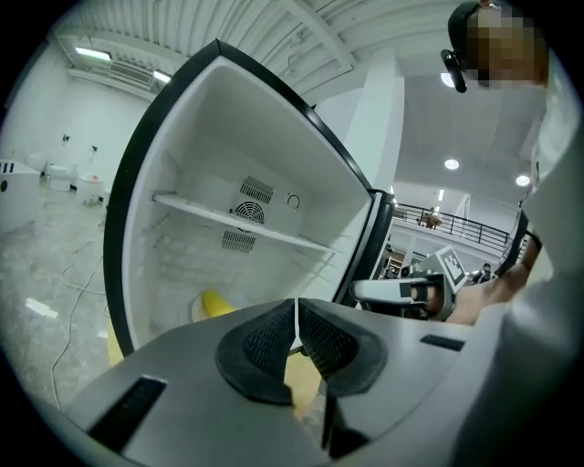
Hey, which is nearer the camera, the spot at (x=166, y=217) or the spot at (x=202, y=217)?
The spot at (x=166, y=217)
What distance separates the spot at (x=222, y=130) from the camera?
0.20 metres
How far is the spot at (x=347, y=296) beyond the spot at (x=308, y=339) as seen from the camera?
0.22 metres
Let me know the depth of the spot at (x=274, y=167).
0.34 metres
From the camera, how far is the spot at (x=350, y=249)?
0.32 metres
